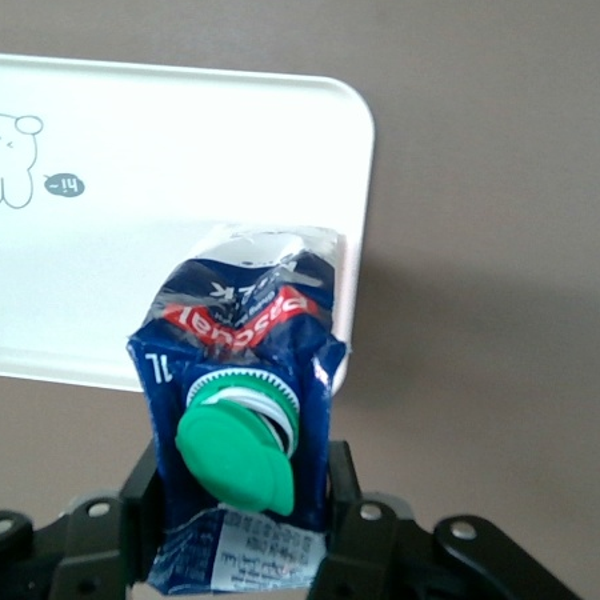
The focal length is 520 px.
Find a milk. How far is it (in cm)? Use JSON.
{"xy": [243, 360], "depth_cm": 13.2}
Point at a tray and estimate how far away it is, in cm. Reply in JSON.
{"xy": [123, 135], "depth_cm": 33.4}
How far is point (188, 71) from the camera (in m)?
0.320
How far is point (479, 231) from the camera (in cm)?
33.6
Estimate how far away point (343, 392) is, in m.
0.369
